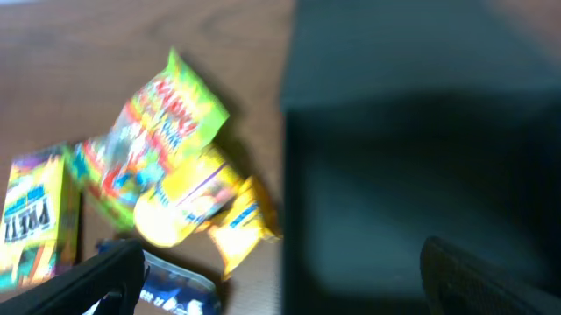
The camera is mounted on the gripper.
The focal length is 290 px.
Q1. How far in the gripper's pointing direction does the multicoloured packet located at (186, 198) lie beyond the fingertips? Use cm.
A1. 13.9 cm forward.

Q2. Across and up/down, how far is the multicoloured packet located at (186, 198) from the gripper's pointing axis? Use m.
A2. The sideways and vertical offset from the gripper's axis to the multicoloured packet located at (186, 198) is 0.081 m left and 0.066 m down.

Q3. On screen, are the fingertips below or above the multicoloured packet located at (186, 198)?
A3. In the photo, the fingertips are below the multicoloured packet located at (186, 198).

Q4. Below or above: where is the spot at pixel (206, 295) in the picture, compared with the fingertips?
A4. In the picture, the spot at pixel (206, 295) is below the fingertips.

